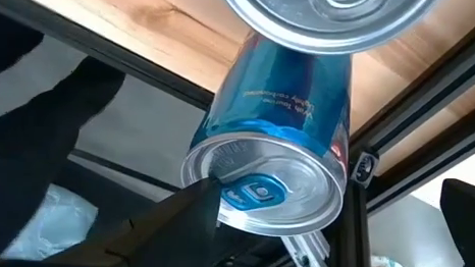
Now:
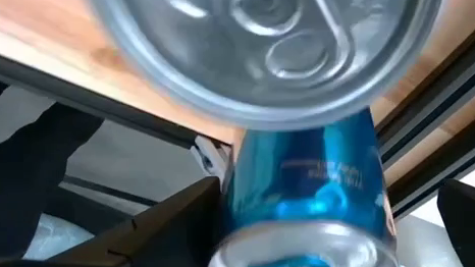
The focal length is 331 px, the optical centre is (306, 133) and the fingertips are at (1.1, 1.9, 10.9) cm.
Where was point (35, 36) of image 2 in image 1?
out of view
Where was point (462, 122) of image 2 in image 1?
[469, 105]
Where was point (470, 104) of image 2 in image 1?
out of view
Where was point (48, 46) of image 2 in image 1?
[89, 1]
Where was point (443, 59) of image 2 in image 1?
[458, 41]
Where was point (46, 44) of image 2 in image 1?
out of view
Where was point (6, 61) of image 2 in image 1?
[45, 12]
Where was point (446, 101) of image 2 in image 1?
[456, 81]
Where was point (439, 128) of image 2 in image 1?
[446, 109]
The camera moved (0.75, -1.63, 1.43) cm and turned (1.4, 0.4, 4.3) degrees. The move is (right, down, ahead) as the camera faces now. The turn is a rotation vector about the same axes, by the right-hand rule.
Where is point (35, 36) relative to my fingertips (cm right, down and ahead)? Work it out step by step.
In image 1: out of view, so can't triangulate
Depth: about 18.3 cm
Right of the camera: about -15.3 cm
Down from the camera: about -5.5 cm
Offset = (right, down, depth) - fingertips = (-15.3, -5.5, 18.3) - (1.1, 1.9, 10.9) = (-16.4, -7.4, 7.4) cm
If I closed now, would that point be between the fingertips? no
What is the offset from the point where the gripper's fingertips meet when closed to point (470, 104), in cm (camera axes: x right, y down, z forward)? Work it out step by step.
In image 1: out of view, so can't triangulate
Depth: about 21.3 cm
Right of the camera = (x - centre x) * depth / focal length = (470 - 306) * 21.3 / 331 = 10.6 cm
Down from the camera = (y - centre y) * depth / focal length = (104 - 133) * 21.3 / 331 = -1.9 cm
Offset = (right, down, depth) - fingertips = (10.6, -1.9, 21.3) - (1.1, 1.9, 10.9) = (9.5, -3.8, 10.4) cm
If I closed now, would that point be between the fingertips? no
